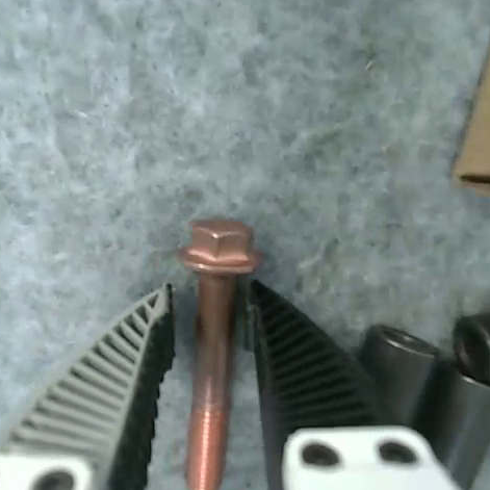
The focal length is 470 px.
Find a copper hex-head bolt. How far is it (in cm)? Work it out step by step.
Location: (213, 340)
Edges: (218, 218), (224, 461)
Span in pixels = sqrt((224 - 218)**2 + (461 - 218)**2) = 243 px
Real span ~ 6.3 cm
Depth = focal length * real span / span in pixels = 470 * 6.3 / 243 = 12.2 cm
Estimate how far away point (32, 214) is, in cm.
11.7
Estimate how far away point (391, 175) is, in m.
0.121
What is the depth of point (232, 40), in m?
0.116
